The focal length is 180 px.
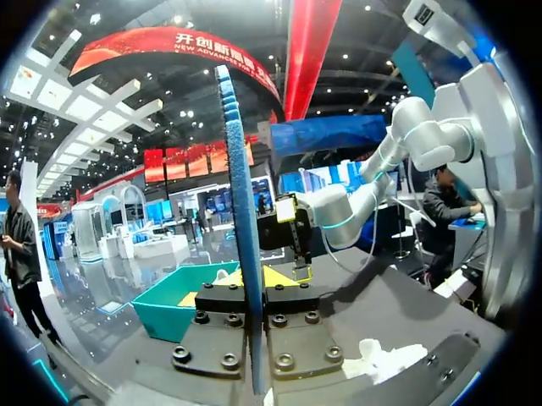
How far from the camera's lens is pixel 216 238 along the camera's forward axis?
581.9 cm

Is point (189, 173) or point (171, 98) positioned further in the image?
point (189, 173)

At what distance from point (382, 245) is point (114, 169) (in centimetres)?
997.1

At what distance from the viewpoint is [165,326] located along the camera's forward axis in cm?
35.6

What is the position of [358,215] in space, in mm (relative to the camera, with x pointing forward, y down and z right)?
(411, 33, 237)

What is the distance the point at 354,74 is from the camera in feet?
13.20

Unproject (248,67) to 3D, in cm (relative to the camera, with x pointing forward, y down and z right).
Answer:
(369.9, -353.7, -43.7)

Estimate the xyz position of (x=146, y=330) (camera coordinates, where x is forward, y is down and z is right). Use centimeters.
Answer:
(35.9, 40.3, -37.5)

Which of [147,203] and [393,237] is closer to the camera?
[393,237]

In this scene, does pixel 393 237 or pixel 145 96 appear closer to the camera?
pixel 393 237

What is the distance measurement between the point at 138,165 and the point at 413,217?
356.35 inches

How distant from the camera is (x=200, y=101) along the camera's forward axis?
515.1cm

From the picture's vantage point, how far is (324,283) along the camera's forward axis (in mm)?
623

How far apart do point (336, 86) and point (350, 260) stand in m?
6.12

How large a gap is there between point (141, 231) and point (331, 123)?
582.7 centimetres

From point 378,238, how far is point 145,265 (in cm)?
534.9

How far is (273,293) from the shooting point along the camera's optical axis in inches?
2.96

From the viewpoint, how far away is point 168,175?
6.56 meters

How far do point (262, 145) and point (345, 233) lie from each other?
680.5 centimetres

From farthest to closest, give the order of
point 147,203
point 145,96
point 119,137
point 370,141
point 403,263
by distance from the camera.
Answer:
point 147,203 > point 119,137 > point 145,96 > point 370,141 > point 403,263

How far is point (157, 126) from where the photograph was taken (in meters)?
5.62

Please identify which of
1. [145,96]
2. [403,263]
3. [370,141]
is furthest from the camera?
[145,96]

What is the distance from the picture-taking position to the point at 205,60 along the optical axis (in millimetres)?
3386
